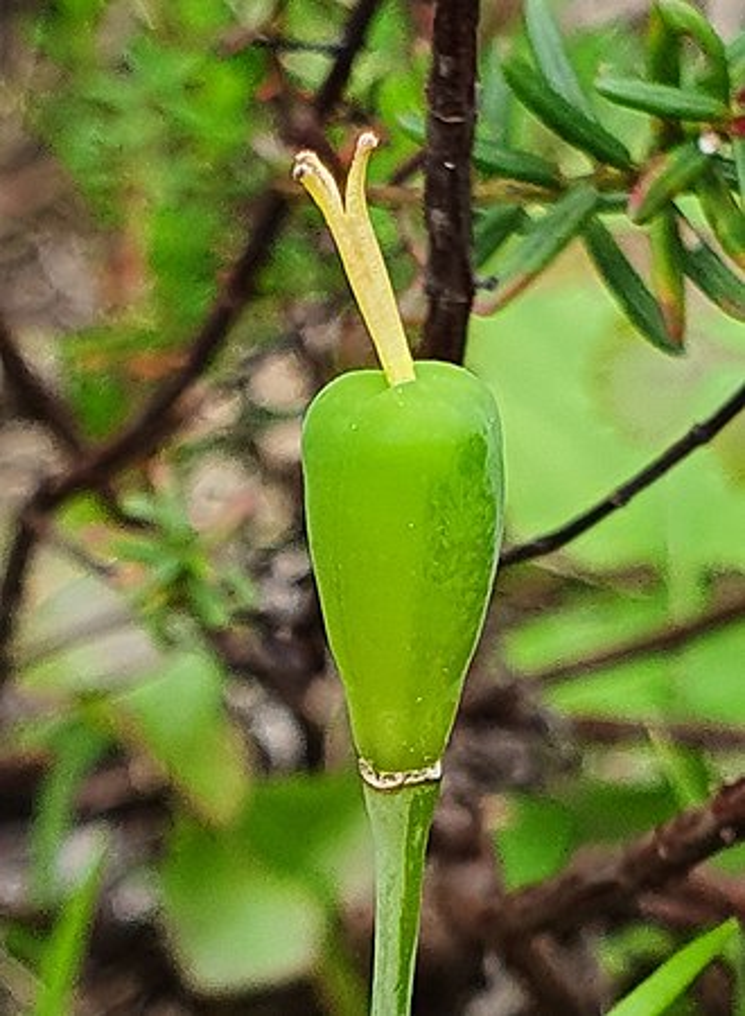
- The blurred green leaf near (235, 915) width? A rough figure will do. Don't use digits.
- ten millimetres
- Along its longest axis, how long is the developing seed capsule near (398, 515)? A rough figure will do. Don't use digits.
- twenty-two millimetres
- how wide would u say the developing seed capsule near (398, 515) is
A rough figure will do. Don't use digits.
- seven millimetres
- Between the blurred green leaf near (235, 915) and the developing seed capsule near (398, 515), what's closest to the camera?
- the developing seed capsule
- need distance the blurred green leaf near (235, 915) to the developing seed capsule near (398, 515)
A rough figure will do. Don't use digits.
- sixty-three millimetres
